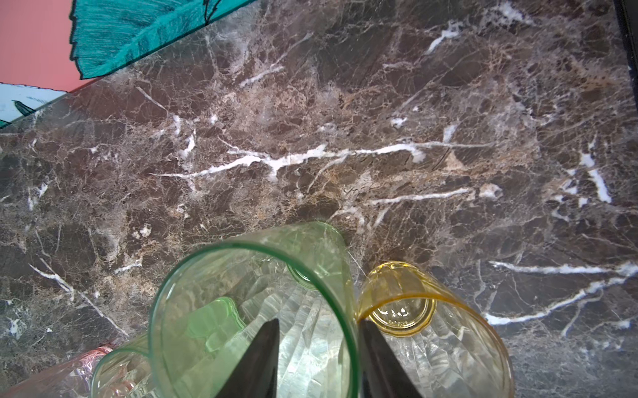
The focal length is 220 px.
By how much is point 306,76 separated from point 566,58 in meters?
0.20

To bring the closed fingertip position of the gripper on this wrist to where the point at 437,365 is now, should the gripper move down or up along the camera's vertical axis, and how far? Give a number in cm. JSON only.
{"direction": "down", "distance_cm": 8.5}

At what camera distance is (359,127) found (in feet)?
0.67

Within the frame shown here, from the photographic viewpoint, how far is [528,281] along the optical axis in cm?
18.4

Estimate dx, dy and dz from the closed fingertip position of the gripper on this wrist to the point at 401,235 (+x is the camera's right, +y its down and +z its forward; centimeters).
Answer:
(7.8, -2.5, 10.8)

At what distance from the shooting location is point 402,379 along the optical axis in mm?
61

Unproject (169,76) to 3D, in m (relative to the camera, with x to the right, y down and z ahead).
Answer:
(-0.155, -0.129, 0.237)

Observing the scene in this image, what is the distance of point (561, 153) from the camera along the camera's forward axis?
0.17 m

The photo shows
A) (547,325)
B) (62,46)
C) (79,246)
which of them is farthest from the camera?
(79,246)

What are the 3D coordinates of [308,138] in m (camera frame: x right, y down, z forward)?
(-0.007, -0.059, 0.212)

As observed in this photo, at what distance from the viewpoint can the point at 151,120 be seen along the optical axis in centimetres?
24.5

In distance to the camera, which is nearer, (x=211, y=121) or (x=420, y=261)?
(x=420, y=261)

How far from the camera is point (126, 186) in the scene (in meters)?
0.26

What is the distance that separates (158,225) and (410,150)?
27.5cm

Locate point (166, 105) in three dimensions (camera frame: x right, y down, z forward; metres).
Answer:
(-0.160, -0.100, 0.240)

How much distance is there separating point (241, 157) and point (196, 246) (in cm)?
10.5

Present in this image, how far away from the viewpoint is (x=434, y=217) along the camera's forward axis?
0.641ft

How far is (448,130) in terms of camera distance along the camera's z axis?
18.9cm

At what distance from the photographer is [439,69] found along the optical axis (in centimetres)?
18.7

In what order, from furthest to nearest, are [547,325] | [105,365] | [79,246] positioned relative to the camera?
[79,246]
[547,325]
[105,365]

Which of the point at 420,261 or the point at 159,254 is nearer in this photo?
the point at 420,261

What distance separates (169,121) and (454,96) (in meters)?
0.28

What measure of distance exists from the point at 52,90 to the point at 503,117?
1.573 feet

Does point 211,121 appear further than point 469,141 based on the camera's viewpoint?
Yes

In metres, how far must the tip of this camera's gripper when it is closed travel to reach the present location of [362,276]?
0.13

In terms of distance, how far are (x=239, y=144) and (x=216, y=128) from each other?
0.099 feet

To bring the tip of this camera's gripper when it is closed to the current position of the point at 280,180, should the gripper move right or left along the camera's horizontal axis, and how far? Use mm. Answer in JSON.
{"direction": "left", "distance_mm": 34}
